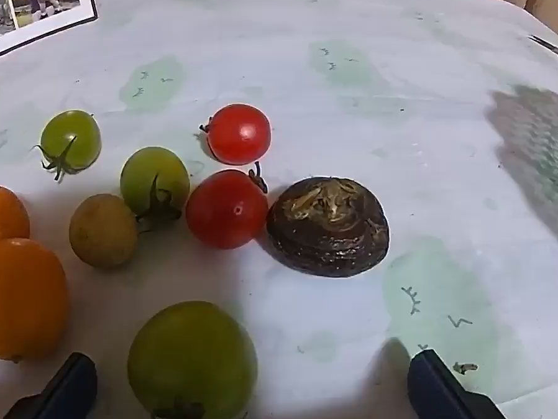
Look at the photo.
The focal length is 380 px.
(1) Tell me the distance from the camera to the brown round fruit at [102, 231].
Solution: approx. 5in
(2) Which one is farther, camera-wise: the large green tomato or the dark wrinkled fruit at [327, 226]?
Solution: the dark wrinkled fruit
